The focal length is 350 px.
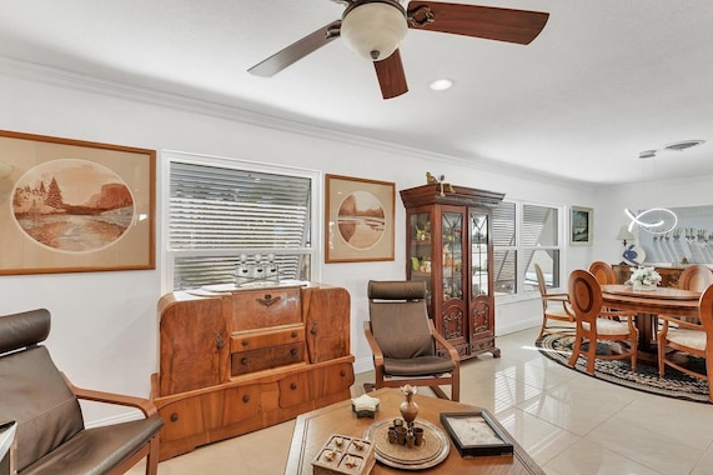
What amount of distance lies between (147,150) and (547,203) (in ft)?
19.0

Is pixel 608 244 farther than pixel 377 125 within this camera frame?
Yes

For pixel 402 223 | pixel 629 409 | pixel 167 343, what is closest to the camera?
pixel 167 343

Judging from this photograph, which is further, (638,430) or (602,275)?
(602,275)

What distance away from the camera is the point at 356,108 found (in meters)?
2.94

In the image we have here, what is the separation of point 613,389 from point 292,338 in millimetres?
3036

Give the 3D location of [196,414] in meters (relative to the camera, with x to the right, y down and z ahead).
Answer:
(-1.07, 1.18, 2.38)

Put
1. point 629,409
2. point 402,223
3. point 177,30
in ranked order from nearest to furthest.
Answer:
1. point 177,30
2. point 629,409
3. point 402,223

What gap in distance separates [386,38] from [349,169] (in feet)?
8.51

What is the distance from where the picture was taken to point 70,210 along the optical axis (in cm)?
242

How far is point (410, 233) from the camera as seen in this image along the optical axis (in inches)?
164

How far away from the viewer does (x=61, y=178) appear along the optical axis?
240 cm

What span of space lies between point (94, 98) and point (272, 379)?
2385 millimetres

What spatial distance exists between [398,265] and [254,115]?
7.29ft

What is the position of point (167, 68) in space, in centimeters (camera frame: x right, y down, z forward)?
(-122, -110, 230)

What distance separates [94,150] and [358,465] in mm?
2634

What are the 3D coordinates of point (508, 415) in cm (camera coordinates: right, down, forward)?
(123, 143, 279)

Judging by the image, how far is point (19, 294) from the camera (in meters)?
2.30

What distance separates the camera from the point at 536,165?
500 cm

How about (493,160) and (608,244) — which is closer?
(493,160)

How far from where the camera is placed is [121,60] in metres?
2.21

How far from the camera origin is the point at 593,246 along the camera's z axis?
6.88 meters

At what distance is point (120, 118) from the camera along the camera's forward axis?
2599 mm
